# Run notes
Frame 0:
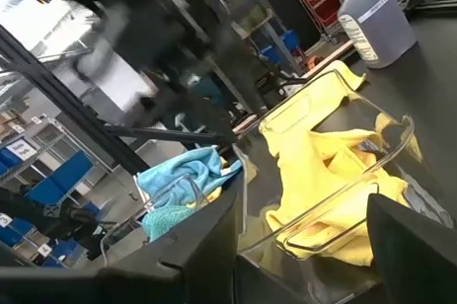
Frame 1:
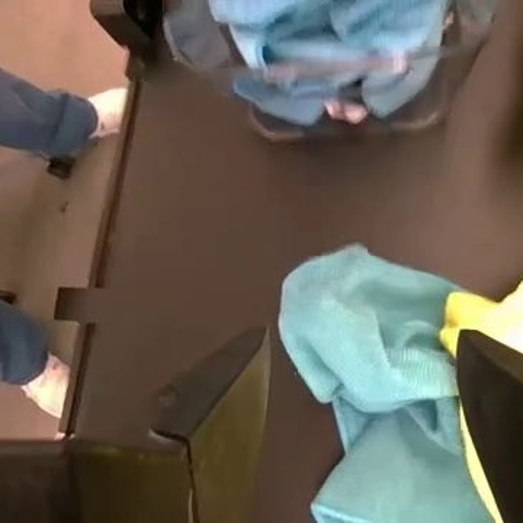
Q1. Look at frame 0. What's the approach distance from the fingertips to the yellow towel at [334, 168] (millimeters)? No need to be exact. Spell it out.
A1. one hundred seventy-nine millimetres

